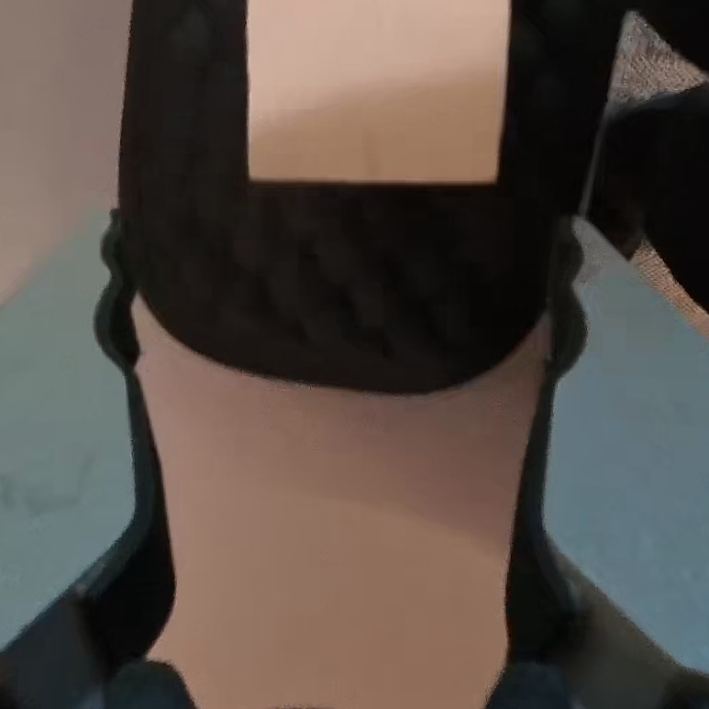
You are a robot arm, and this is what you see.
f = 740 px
Taking depth into account, point <670, 411> and point <484, 481> are 15.7 cm apart.
Taking depth into account, point <86, 703> and point <20, 91> are 18.2 cm apart.
Taking depth into account, point <116, 83> and point <194, 367> are 8.6 cm apart.
The camera is separated from point <484, 481> by 24.2 cm.
